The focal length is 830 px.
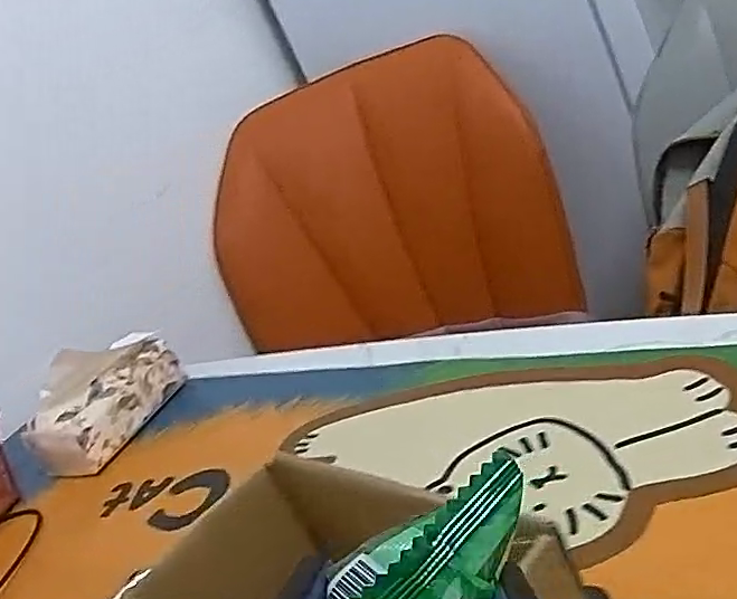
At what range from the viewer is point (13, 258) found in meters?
0.939

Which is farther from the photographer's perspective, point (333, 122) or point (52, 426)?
point (333, 122)

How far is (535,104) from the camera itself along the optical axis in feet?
3.674

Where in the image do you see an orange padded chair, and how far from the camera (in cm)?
(395, 199), 115.7 cm

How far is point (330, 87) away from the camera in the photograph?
1.190m

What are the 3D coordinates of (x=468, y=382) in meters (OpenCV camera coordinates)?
(0.067, 0.055, 0.556)

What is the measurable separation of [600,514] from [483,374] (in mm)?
181

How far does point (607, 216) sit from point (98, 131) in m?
0.703

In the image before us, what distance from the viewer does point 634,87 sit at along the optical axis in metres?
1.039

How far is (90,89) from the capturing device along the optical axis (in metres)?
1.038

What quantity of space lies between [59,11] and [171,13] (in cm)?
18.6

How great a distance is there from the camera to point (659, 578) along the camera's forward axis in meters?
0.333

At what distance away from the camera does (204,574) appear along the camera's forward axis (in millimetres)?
332

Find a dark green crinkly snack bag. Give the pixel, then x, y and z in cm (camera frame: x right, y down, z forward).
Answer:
(423, 596), at (0.8, 4.5, 12.2)

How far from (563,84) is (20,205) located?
0.716 metres

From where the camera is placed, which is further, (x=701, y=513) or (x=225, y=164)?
(x=225, y=164)

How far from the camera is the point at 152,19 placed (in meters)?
1.120

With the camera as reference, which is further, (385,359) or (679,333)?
(385,359)

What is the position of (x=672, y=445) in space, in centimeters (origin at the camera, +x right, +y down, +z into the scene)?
(15.7, 7.4, 40.8)
